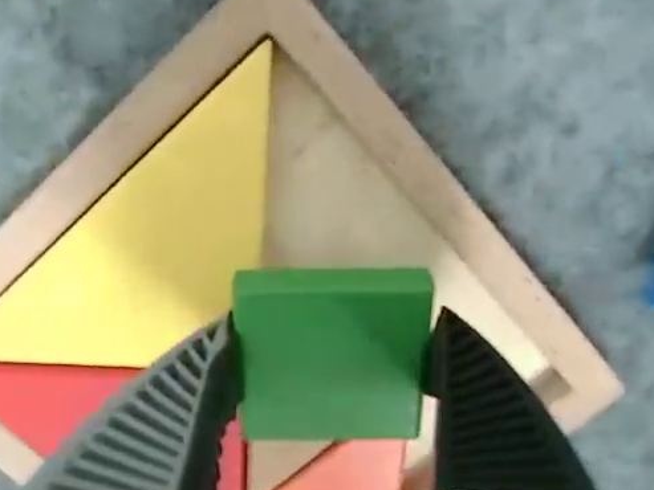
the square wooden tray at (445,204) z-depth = 4.7 inches.
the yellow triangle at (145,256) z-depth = 4.7 inches.
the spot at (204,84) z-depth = 4.3 inches.
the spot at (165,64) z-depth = 4.2 inches.
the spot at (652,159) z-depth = 5.0 inches.
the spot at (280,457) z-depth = 5.4 inches.
